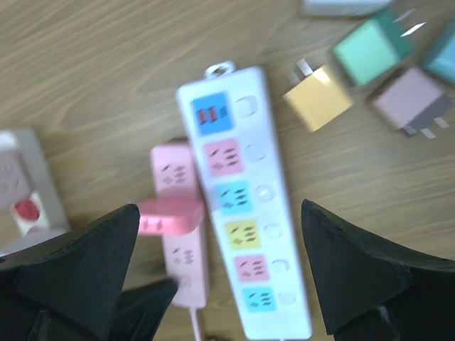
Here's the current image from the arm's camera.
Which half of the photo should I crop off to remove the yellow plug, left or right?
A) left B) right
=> B
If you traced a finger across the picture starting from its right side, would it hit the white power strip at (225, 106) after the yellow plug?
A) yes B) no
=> A
